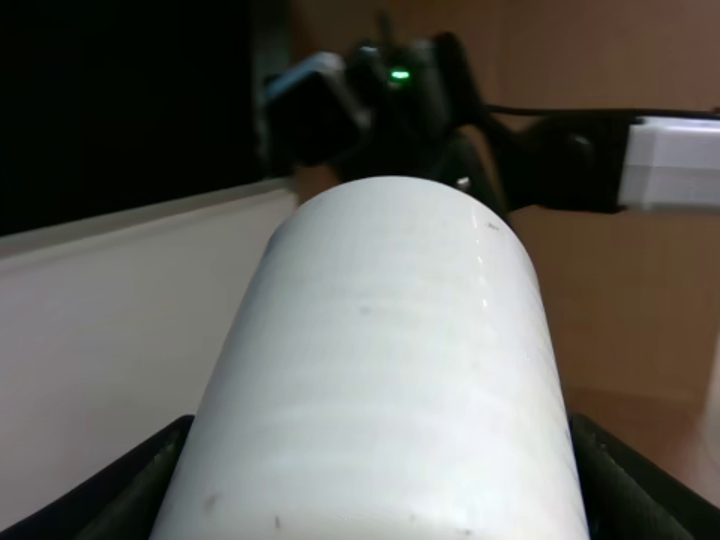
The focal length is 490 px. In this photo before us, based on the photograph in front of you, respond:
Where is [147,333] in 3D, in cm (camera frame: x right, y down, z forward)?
(-29.0, 8.7, 67.3)

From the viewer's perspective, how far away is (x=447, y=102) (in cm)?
30.0

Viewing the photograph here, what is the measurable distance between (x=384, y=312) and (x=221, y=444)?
1.27 inches

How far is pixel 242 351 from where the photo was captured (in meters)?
0.087

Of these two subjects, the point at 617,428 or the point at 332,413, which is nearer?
the point at 332,413

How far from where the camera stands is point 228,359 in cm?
8.8

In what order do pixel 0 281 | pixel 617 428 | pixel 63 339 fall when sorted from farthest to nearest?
pixel 617 428
pixel 63 339
pixel 0 281

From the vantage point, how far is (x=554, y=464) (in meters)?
0.073

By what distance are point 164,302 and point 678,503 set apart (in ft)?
2.338

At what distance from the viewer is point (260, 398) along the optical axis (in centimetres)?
7.5

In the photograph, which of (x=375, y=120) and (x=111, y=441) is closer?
(x=375, y=120)

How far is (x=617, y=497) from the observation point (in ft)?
0.215

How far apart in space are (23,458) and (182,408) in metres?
0.246

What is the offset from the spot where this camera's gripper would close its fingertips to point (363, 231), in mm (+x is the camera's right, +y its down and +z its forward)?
(-1, -41, 3)

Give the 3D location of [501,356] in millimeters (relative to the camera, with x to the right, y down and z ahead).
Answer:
(24, 15, 82)

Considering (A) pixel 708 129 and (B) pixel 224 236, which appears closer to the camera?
(A) pixel 708 129

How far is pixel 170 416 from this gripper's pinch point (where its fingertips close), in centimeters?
71.0

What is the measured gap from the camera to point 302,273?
9.4cm

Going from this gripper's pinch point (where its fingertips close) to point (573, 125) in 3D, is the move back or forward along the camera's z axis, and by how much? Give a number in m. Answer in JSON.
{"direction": "forward", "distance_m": 0.191}

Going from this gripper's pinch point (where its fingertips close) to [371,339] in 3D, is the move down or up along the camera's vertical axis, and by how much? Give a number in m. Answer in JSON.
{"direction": "up", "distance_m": 0.023}

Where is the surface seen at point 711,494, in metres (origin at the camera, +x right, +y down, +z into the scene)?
(0.495, 0.316, 0.664)

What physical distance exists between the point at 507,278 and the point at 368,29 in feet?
2.953

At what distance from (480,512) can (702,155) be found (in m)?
0.294

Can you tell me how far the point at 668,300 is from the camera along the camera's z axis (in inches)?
33.85

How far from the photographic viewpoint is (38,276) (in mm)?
525

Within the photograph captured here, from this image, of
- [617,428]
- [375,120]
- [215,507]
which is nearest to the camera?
[215,507]

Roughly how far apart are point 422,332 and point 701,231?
0.939 metres
